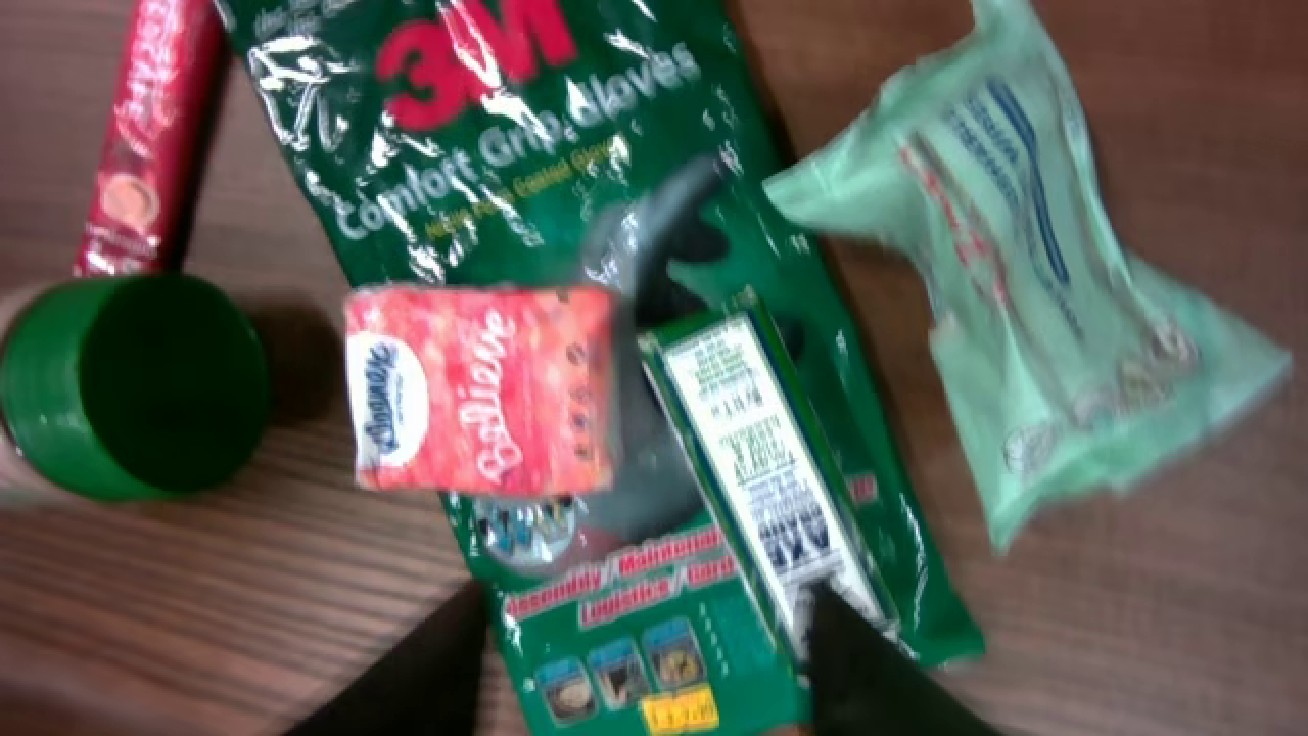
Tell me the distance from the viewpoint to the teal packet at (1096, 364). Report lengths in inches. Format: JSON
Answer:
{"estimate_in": 6}
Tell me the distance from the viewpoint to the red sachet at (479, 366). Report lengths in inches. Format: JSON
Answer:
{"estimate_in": 7}
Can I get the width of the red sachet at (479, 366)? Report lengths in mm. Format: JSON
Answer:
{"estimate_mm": 70}
